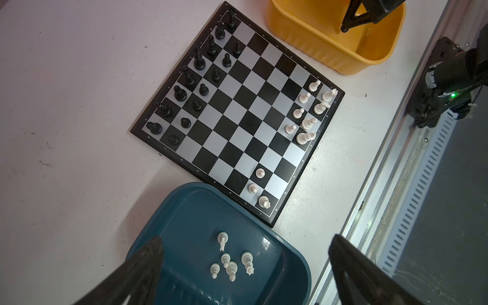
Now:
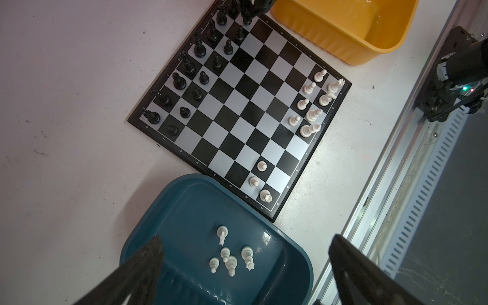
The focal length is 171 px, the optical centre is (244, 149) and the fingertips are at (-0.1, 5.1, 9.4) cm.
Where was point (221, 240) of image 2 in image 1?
[221, 246]
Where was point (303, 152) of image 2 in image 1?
[299, 159]
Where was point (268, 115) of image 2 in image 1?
[265, 124]
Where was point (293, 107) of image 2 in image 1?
[289, 116]
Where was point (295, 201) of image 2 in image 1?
[293, 206]
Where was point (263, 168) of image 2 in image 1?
[261, 175]
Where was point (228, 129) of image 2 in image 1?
[227, 138]
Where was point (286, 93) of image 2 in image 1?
[282, 103]
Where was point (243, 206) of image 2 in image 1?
[242, 212]
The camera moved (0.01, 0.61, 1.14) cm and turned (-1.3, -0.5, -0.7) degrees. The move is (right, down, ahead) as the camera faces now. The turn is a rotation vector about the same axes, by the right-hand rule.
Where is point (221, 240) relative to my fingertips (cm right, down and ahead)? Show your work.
Match in image 1: (221, 246)
Lens distortion: small
Without the rotation = (221, 246) rotated by (1.3, 0.5, 0.7) degrees = (222, 241)
Shift in x = 222 - 221 = 1 px, too small to triangulate
Depth ≈ 26.1 cm
Right of the camera ≈ -3.6 cm
Down from the camera ≈ 13.0 cm
Offset = (right, down, depth) - fingertips = (-3.6, 13.0, 26.1) - (-0.1, 5.1, 9.4) = (-3.5, 7.9, 16.7) cm
Is that point where the fingertips would close? no
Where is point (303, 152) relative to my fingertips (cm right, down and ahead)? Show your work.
Match in image 1: (299, 159)
Lens distortion: small
Without the rotation = (299, 159) rotated by (1.3, 0.5, 0.7) degrees = (300, 156)
Shift in y = 156 - 152 = 4 px, too small to triangulate
Depth ≈ 30.0 cm
Right of the camera ≈ 10.2 cm
Down from the camera ≈ 0.5 cm
Offset = (right, down, depth) - fingertips = (10.2, 0.5, 30.0) - (-0.1, 5.1, 9.4) = (10.3, -4.6, 20.6) cm
Is that point where the fingertips would close? no
